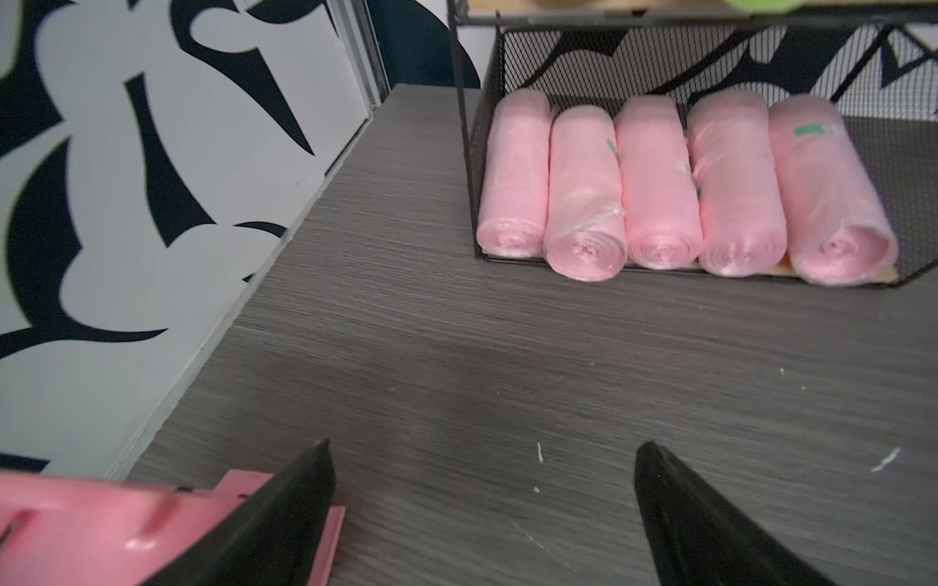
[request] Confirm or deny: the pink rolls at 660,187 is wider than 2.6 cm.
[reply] Yes
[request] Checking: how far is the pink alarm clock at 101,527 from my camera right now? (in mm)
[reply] 83 mm
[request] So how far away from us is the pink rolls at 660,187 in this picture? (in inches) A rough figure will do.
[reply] 9 in
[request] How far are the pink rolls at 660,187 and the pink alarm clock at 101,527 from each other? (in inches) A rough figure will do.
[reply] 11 in
